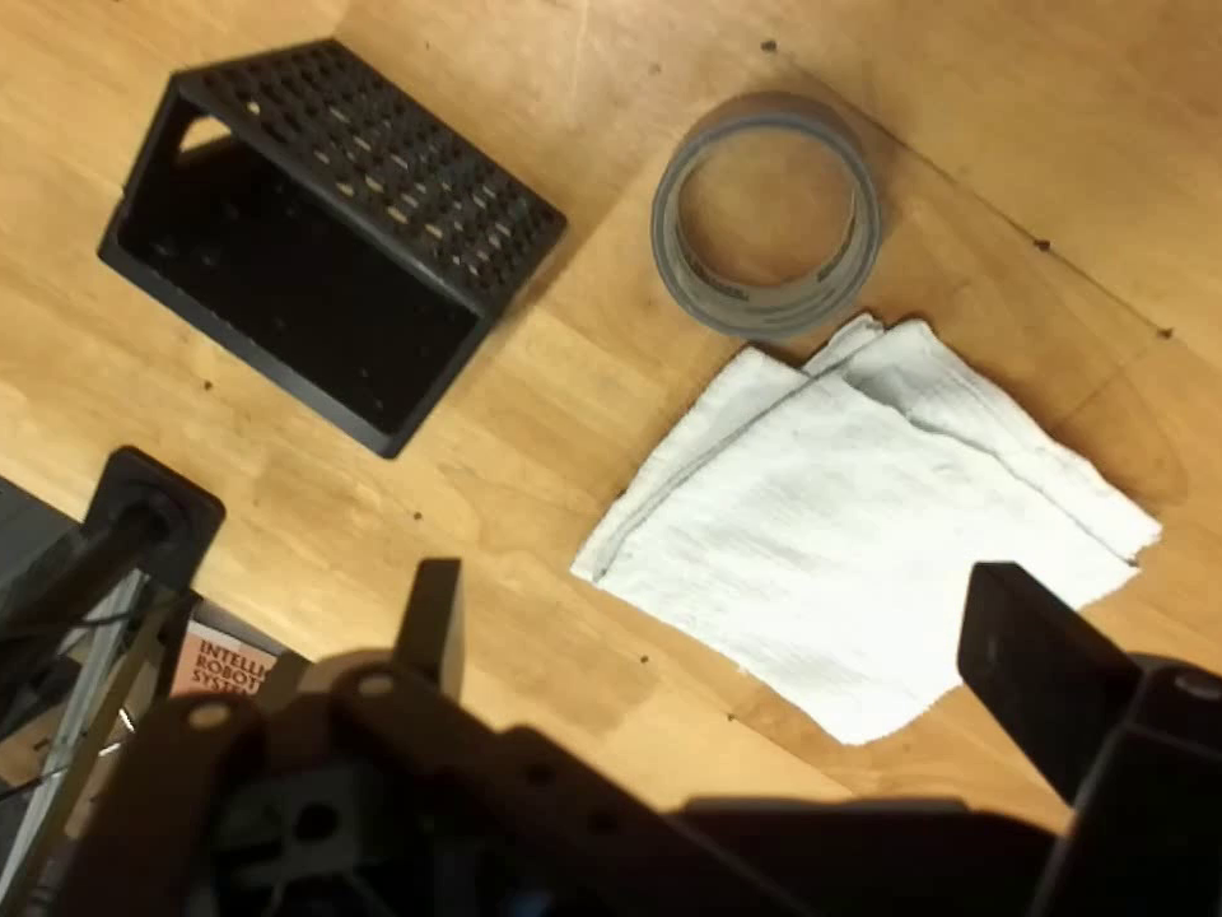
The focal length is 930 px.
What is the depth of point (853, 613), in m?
0.503
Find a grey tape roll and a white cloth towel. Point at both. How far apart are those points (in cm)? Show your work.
Grey tape roll: at (747, 310), depth ≈ 41.0 cm
White cloth towel: at (856, 473), depth ≈ 45.8 cm
Offset across the image ≈ 9.6 cm
Depth offset = 45.8 − 41.0 = 4.8 cm
Distance = √(offset across the image² + depth offset²) = √(9.6² + 4.8²) = 10.7 cm
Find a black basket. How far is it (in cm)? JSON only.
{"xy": [425, 231], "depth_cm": 34.4}
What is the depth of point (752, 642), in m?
0.527
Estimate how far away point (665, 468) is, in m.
0.486
